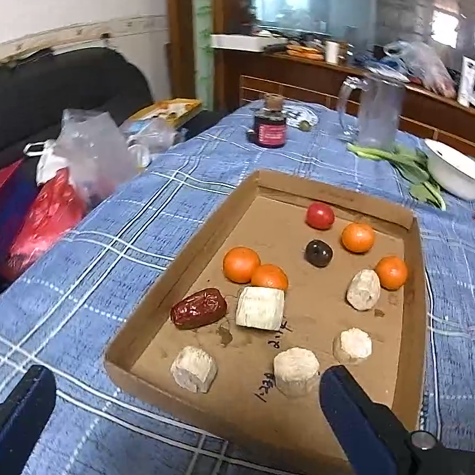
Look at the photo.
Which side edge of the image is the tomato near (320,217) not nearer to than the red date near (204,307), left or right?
left
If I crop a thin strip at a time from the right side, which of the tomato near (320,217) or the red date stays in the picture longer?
the red date
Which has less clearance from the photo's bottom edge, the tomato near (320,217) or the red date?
the red date
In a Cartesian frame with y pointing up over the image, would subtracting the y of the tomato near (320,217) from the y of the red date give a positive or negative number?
negative
